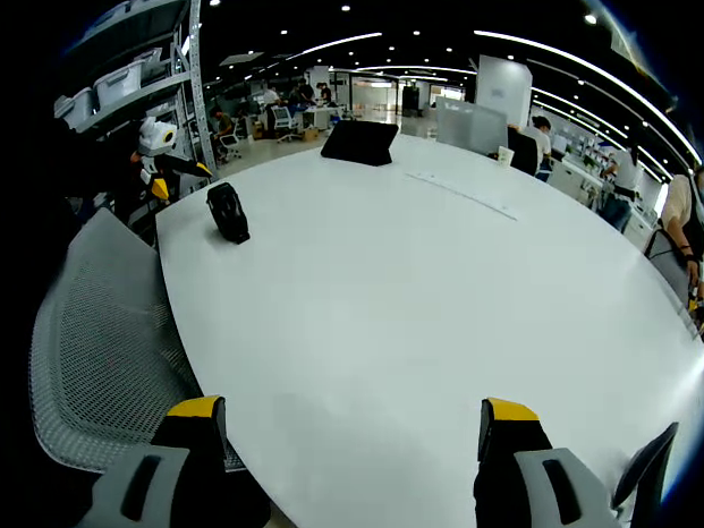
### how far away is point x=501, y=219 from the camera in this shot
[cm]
38

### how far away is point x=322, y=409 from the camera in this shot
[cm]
17

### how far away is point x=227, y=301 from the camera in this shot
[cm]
25

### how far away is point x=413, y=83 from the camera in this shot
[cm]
431

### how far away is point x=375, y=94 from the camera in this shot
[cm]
456

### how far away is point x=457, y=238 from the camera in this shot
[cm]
33

